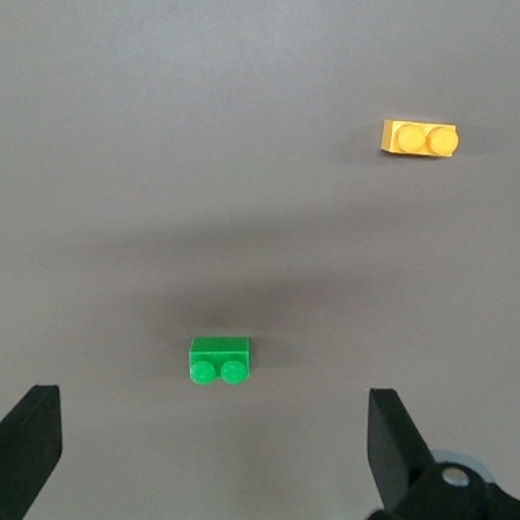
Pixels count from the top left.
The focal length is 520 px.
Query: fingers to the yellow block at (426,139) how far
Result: Something like 401 millimeters.
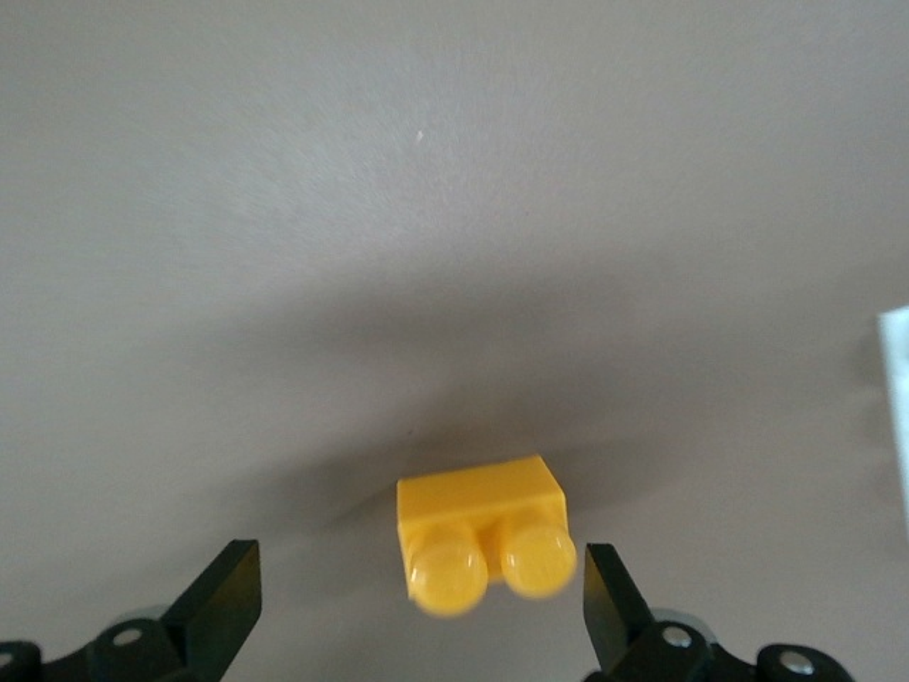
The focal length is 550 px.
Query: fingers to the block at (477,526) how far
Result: Something like 40 millimeters.
